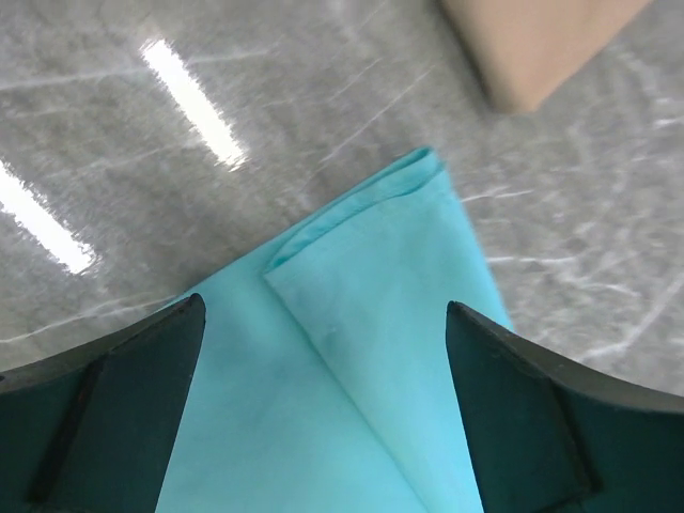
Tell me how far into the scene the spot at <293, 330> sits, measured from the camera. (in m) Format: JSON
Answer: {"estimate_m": 0.239}
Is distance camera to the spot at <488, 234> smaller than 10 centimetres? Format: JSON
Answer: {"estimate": false}
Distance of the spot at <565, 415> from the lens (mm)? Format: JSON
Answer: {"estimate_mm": 70}
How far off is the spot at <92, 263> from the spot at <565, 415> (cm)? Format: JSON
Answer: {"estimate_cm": 20.1}
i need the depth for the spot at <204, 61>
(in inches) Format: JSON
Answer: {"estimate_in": 7.7}
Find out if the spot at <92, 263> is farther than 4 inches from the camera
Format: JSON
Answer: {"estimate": true}
